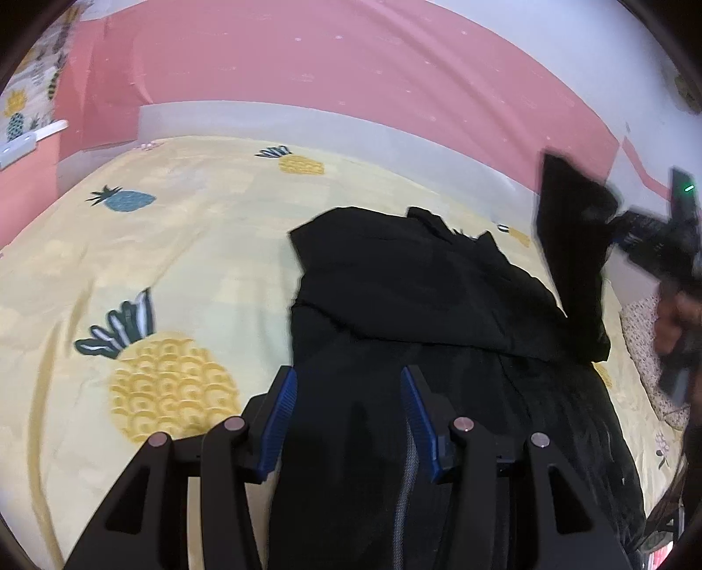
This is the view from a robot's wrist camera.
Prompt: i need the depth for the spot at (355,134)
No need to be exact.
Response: roughly 66 cm

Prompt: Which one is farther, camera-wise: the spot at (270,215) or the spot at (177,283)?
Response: the spot at (270,215)

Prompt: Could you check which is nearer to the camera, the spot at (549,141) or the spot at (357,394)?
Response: the spot at (357,394)

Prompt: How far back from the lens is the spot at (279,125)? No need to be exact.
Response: roughly 63 cm

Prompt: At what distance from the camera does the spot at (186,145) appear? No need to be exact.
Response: roughly 55 cm

